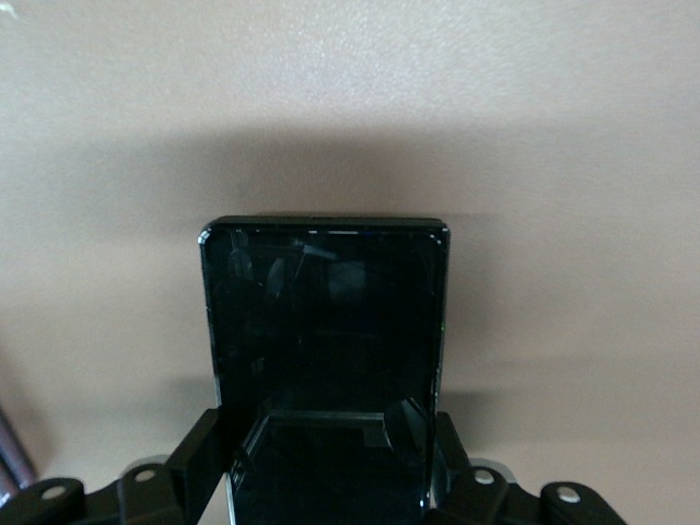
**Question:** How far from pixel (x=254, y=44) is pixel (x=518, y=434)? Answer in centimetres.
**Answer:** Roughly 15.6 centimetres.

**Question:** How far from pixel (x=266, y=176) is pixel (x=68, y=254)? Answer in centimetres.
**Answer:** Roughly 7.2 centimetres.

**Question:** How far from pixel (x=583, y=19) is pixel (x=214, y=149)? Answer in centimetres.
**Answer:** Roughly 10.6 centimetres.

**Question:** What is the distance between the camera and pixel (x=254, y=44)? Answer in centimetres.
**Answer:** 11.4 centimetres, roughly.

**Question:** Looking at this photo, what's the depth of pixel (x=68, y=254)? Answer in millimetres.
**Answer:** Close to 138 millimetres.

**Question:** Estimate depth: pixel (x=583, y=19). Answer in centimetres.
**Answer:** Close to 10.9 centimetres.

